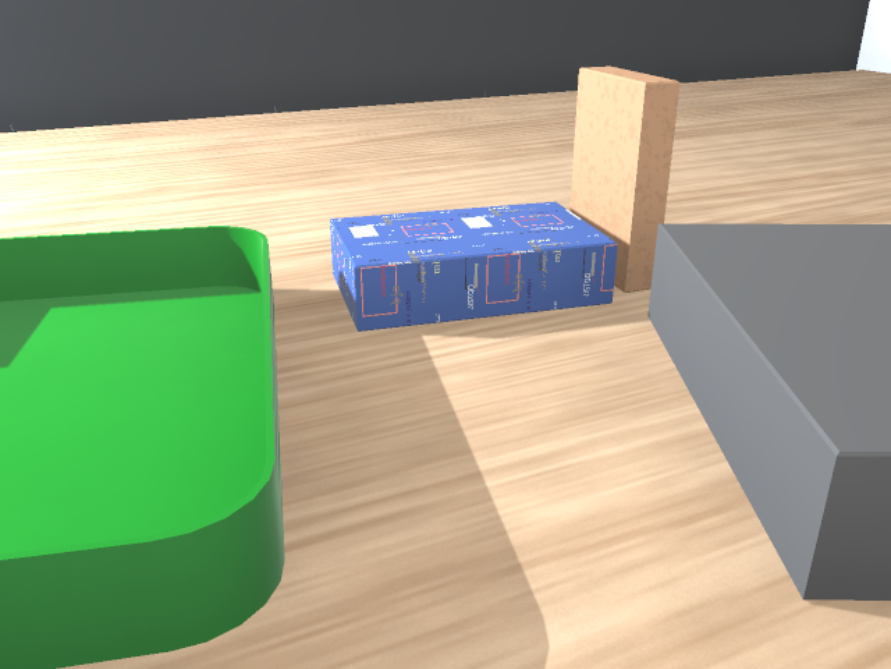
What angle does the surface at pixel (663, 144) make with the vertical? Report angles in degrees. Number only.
0
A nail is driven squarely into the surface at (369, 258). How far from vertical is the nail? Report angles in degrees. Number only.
1
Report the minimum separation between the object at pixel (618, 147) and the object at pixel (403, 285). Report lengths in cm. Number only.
0.6
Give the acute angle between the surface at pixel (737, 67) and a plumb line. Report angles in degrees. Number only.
0
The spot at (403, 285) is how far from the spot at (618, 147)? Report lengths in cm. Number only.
11.4
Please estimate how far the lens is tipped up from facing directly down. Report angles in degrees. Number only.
65
